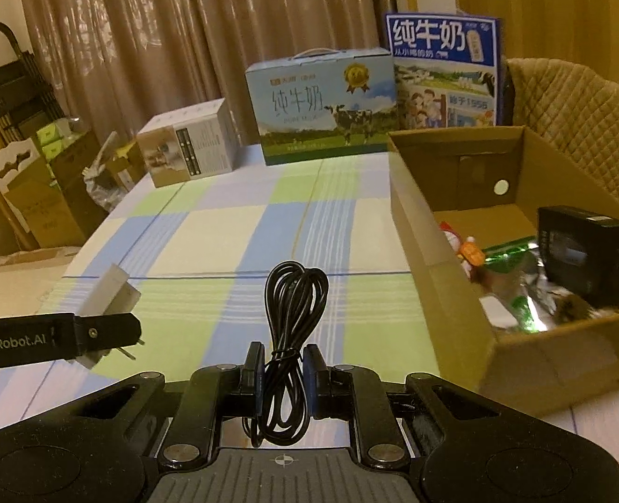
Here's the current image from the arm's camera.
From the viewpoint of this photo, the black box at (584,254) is 26 cm away.
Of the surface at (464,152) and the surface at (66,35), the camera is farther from the surface at (66,35).
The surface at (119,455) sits 5 cm from the camera.
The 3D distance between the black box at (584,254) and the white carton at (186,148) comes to 68 cm.
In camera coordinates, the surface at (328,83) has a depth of 59 cm.
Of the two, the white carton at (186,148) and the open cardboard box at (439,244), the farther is the white carton.
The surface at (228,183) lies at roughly 66 cm from the camera.
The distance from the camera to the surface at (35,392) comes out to 31 cm.
